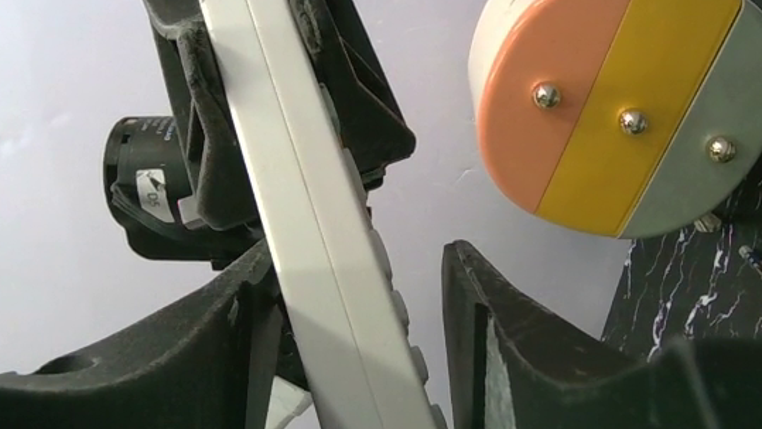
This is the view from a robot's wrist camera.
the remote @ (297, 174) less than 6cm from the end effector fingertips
Yes.

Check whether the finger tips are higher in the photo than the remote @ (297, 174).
No.

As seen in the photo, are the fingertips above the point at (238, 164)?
No.

